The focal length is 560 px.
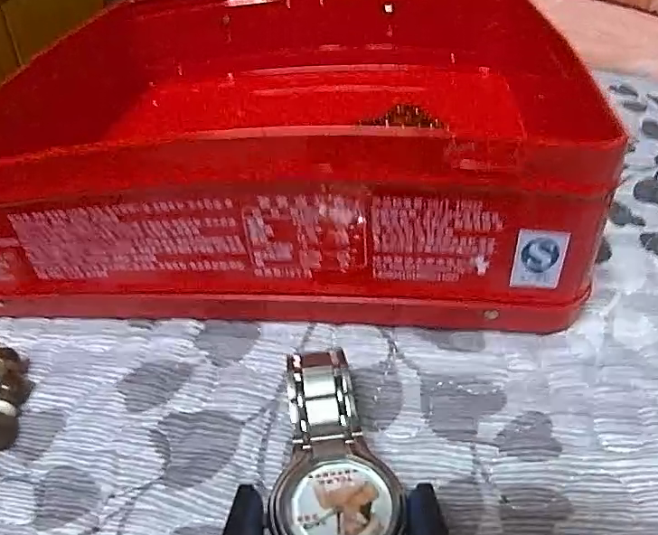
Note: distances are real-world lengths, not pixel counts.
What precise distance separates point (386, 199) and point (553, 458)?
0.082m

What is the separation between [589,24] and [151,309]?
70.3 centimetres

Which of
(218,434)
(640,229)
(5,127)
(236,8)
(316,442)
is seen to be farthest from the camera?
(236,8)

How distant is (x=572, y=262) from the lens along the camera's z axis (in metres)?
0.149

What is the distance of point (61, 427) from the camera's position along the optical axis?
15.5 cm

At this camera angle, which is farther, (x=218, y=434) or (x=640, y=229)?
(x=640, y=229)

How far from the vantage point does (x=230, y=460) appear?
0.143 metres

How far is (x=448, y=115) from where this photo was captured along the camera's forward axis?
292mm

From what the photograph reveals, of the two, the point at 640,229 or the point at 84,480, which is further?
the point at 640,229

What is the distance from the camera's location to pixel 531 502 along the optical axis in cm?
12.5

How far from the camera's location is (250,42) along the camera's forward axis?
0.339 meters

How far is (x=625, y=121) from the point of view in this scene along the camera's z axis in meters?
0.282

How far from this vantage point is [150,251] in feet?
0.542

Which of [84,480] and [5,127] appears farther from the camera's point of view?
[5,127]

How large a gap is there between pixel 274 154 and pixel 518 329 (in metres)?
0.092

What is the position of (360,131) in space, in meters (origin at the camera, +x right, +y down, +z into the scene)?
(0.007, -0.033, 0.133)

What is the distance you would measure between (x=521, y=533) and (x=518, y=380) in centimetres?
4.9

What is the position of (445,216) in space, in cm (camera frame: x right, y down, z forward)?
(3.1, -1.4, 14.6)

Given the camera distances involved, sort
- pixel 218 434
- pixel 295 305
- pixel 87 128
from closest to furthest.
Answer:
pixel 218 434
pixel 295 305
pixel 87 128

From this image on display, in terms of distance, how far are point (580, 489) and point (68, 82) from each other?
0.306 meters

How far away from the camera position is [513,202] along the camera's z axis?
0.459ft

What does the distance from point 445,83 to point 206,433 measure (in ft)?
0.843

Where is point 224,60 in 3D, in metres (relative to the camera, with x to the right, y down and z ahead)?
(-0.068, -0.140, 0.349)
